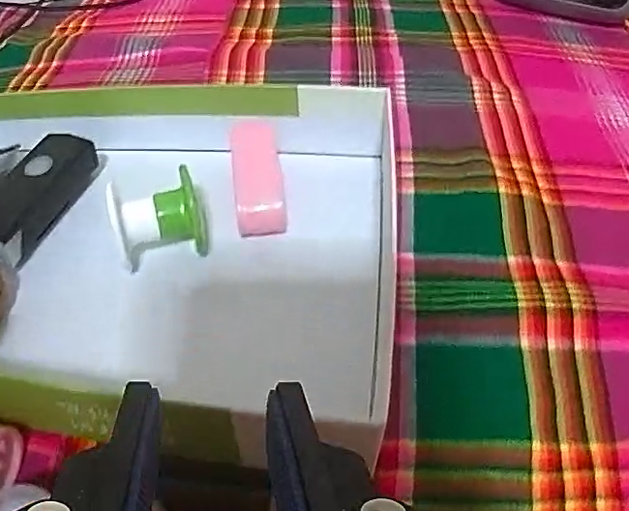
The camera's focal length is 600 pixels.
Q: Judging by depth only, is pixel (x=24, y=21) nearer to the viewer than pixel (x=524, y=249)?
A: no
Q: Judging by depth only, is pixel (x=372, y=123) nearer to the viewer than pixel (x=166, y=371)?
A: no
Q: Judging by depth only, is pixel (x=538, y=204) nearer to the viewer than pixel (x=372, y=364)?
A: no
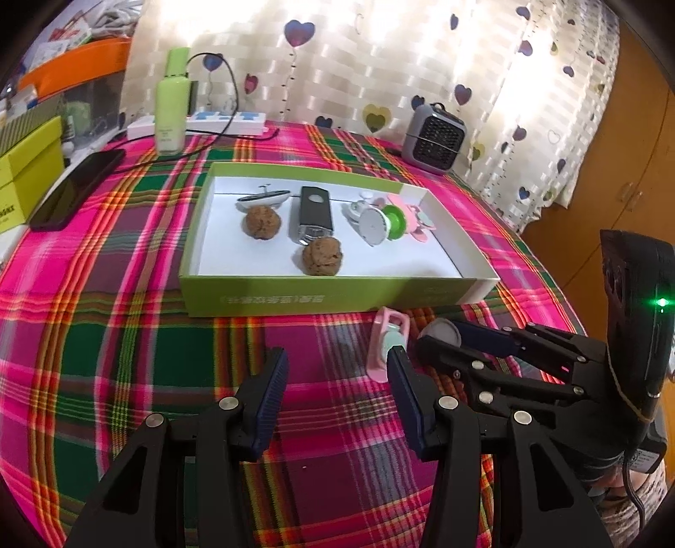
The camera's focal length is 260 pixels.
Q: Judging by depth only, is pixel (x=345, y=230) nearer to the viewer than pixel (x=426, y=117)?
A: yes
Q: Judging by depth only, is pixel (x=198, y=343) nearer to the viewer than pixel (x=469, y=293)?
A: yes
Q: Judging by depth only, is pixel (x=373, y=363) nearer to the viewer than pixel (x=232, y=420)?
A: no
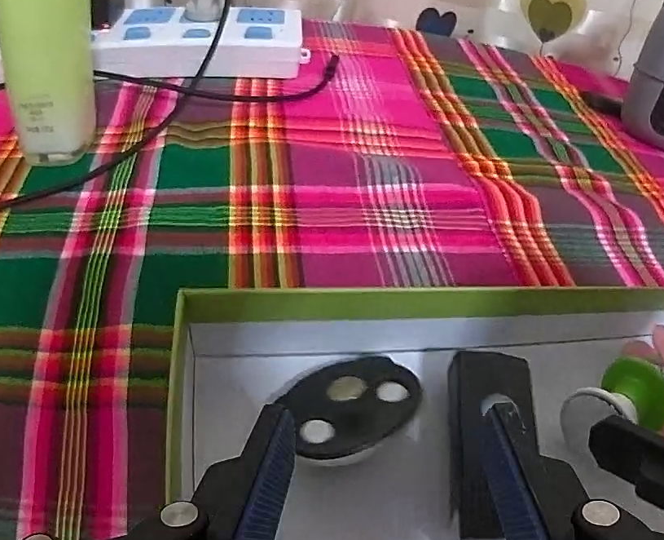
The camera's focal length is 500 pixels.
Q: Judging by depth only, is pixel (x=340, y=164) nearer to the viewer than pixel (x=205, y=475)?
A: no
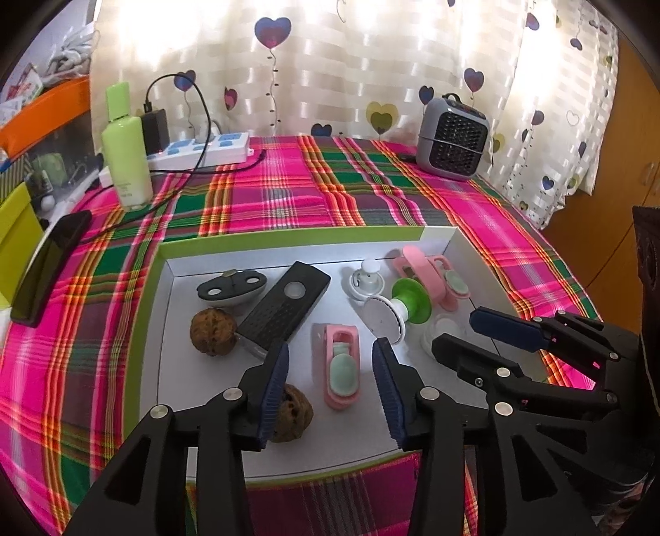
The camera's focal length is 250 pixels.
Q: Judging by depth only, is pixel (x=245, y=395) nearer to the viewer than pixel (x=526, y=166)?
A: yes
